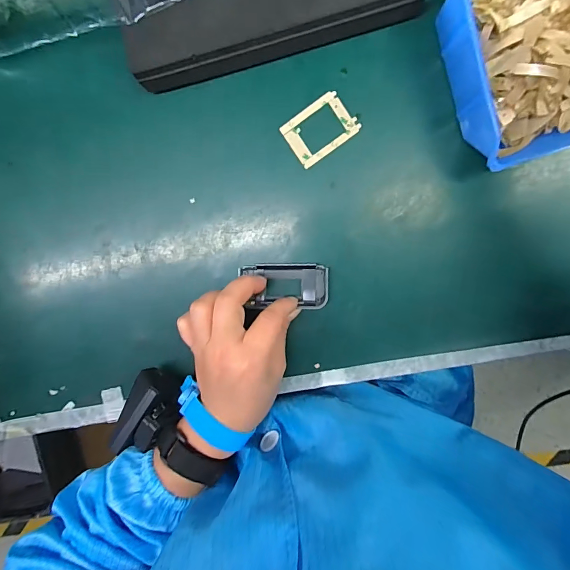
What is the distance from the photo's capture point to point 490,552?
19.5 cm

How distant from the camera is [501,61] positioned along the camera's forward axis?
0.252m

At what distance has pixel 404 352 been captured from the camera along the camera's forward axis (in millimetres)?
329

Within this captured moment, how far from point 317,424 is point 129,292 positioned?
0.660ft

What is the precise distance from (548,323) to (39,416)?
18.40 inches

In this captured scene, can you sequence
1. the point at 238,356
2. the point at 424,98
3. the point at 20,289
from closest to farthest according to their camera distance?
the point at 238,356 < the point at 424,98 < the point at 20,289

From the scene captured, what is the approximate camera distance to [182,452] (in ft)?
0.979

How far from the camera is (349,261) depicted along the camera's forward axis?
32.6 cm

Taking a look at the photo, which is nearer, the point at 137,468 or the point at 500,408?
the point at 137,468

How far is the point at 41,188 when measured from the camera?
0.337 m

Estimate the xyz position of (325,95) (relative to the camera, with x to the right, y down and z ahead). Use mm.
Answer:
(33, -153, 304)

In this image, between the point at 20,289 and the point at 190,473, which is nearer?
the point at 190,473

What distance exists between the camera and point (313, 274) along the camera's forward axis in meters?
0.324

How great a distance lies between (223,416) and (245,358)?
57mm

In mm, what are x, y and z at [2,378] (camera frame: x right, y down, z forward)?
(-275, 90, 366)

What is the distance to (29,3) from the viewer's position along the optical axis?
0.936 feet

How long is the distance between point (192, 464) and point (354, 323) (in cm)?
17.6

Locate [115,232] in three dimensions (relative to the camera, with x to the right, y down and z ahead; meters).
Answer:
(-0.151, -0.047, 0.336)

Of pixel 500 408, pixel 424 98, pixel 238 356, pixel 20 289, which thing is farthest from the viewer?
pixel 500 408

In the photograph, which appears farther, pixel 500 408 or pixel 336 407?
pixel 500 408

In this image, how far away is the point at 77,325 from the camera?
13.89 inches

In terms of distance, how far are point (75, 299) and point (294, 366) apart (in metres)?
0.212

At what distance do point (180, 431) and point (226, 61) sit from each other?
293 mm
